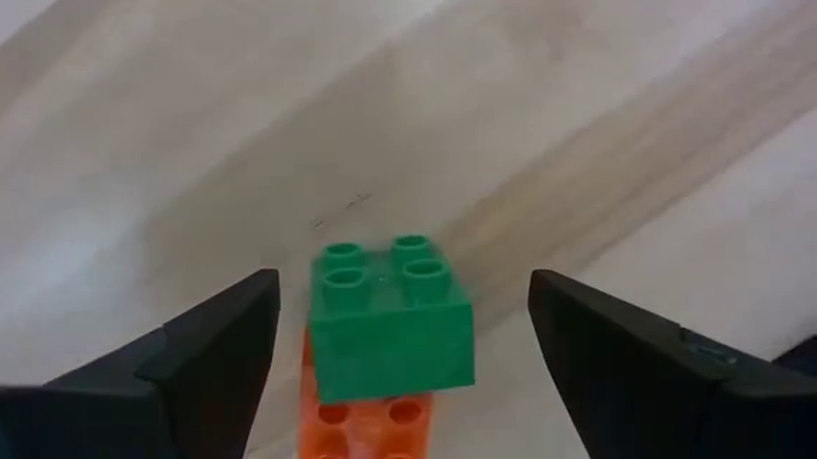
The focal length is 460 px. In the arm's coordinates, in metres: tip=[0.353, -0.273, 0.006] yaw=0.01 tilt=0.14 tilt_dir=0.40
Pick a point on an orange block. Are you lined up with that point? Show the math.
Orange block: pixel (361, 415)
Going straight down, the gripper lands at: (407, 287)
Gap right in the image ~ -0.013 m
Gap up in the image ~ -0.021 m
Image right, in the arm's axes = (cos(yaw), sin(yaw)) = (cos(0.01), sin(0.01)) = (1.000, 0.010)
Image up, in the arm's axes = (-sin(yaw), cos(yaw)) = (-0.010, 1.000)
Move = gap right * image right + gap up * image up = -0.013 * (1.000, 0.010) + (-0.021) * (-0.010, 1.000) = (-0.013, -0.021) m
Goal = tip + move = (0.353, -0.273) + (-0.013, -0.021) = (0.340, -0.294) m
Length of the move = sqrt((-0.013)**2 + (-0.021)**2) = 0.025 m
Lined up (within 0.02 m)? 0.025 >= 0.02, so no
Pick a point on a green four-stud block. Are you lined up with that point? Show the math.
Green four-stud block: pixel (388, 324)
Going straight down, the gripper lands at: (407, 287)
Gap right in the image ~ -0.009 m
Gap up in the image ~ 0.005 m (measured in the arm's xy plane; from this camera angle, the point appears below the landing spot)
Image right, in the arm's axes = (cos(yaw), sin(yaw)) = (cos(0.01), sin(0.01)) = (1.000, 0.010)
Image up, in the arm's axes = (-sin(yaw), cos(yaw)) = (-0.010, 1.000)
Move = gap right * image right + gap up * image up = -0.009 * (1.000, 0.010) + 0.005 * (-0.010, 1.000) = (-0.009, 0.005) m
Goal = tip + move = (0.353, -0.273) + (-0.009, 0.005) = (0.344, -0.268) m
Length of the move = sqrt((-0.009)**2 + 0.005**2) = 0.010 m
Lined up (within 0.02 m)? 0.010 < 0.02, so yes
